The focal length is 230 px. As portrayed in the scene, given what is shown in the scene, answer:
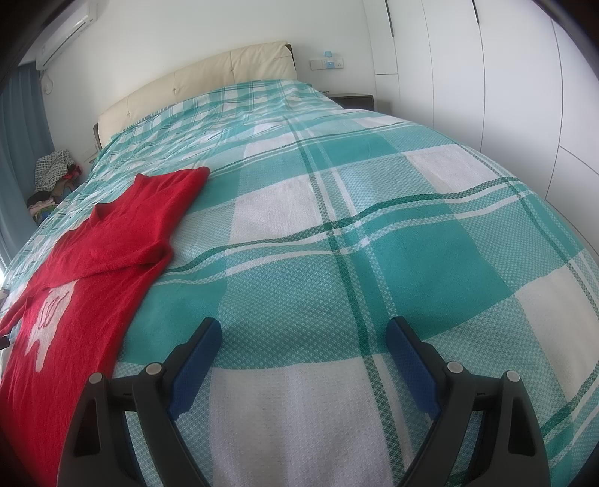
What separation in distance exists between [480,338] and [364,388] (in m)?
0.063

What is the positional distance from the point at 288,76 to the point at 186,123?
734 millimetres

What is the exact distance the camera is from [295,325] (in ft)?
0.374

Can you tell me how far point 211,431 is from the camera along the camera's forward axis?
7.3 centimetres

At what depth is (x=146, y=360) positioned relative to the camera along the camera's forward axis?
10.1 centimetres

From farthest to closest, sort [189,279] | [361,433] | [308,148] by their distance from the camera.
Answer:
[308,148], [189,279], [361,433]

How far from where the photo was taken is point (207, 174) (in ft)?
0.839

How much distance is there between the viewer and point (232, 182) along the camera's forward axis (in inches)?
9.60

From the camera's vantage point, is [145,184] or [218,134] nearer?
[145,184]

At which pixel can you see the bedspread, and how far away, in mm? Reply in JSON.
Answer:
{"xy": [374, 225], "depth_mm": 149}

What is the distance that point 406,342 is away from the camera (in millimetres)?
82

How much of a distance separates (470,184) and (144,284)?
0.279m

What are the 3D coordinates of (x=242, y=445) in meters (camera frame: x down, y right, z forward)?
(0.077, -0.025, 0.069)

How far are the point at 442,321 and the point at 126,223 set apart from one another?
0.328 meters

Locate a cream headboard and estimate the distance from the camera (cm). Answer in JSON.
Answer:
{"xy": [194, 75], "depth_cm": 106.3}

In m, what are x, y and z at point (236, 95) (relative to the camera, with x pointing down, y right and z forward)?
(-0.966, -0.395, 1.088)

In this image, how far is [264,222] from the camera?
0.181 metres

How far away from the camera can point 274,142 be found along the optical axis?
305 mm

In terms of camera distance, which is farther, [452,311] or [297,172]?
[297,172]
